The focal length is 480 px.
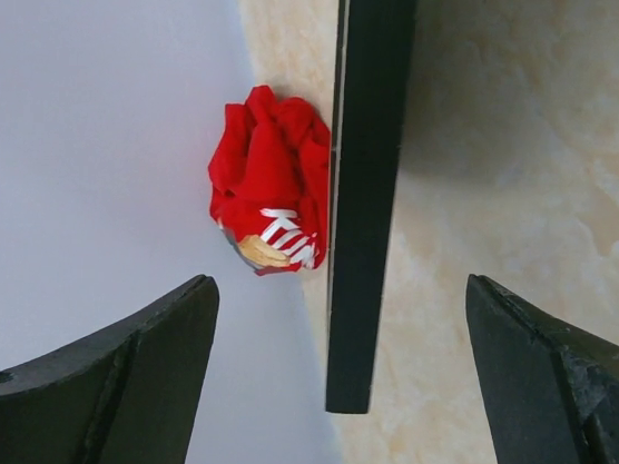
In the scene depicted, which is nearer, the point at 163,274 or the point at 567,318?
the point at 567,318

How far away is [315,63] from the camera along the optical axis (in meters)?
0.526

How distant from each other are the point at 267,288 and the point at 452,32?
0.449 m

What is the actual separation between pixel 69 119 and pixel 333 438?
564 millimetres

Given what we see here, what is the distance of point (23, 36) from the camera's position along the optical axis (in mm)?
593

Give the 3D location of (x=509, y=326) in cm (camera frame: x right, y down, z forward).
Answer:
(4.7, 2.2, 11.0)

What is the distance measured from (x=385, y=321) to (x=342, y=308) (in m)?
0.340

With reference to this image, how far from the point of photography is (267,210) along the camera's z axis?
1.791 ft

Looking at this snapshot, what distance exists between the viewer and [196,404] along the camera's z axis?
12.8 cm

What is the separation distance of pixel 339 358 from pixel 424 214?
0.818ft

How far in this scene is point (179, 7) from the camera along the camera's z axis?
0.674 m

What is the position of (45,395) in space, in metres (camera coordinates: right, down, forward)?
(-0.035, 0.022, 0.066)

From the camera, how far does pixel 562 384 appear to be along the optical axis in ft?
0.272

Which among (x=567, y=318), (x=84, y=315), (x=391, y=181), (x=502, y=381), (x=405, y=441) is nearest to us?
(x=502, y=381)

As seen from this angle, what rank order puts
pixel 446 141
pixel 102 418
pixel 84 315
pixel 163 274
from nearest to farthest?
pixel 102 418 → pixel 446 141 → pixel 84 315 → pixel 163 274

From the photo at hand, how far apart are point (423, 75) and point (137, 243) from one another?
421 mm

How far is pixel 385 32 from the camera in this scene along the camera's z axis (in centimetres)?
13.9

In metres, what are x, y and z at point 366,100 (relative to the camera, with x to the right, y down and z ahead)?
(0.018, -0.041, 0.148)

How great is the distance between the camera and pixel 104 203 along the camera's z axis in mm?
617

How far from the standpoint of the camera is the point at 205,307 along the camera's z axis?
0.137 m

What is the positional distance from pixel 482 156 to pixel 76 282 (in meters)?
0.491

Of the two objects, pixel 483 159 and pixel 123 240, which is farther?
pixel 123 240

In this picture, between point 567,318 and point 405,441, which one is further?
point 405,441
